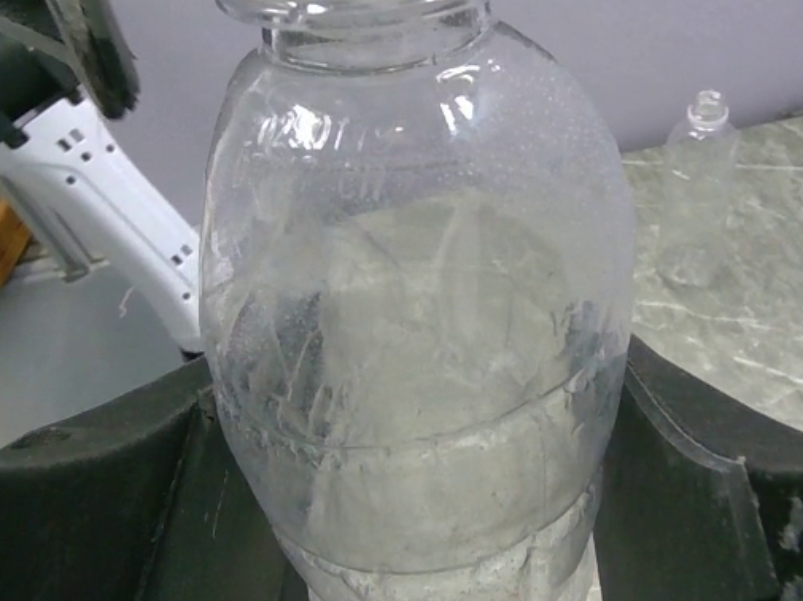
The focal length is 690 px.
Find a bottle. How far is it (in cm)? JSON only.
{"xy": [705, 139], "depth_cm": 57.3}
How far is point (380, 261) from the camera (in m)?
0.07
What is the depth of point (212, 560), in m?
0.09
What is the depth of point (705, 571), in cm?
6.4
